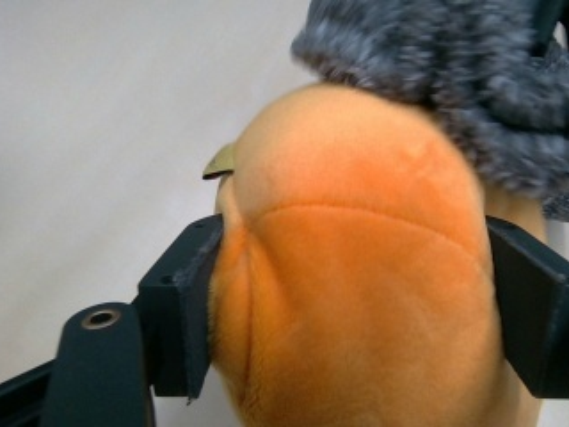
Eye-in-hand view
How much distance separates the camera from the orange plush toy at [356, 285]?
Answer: 0.074 metres
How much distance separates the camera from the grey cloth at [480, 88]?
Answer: 0.096 metres
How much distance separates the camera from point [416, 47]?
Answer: 0.098 metres
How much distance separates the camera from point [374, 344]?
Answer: 0.073 metres
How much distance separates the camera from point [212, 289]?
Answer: 0.085 metres
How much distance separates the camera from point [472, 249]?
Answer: 0.077 metres
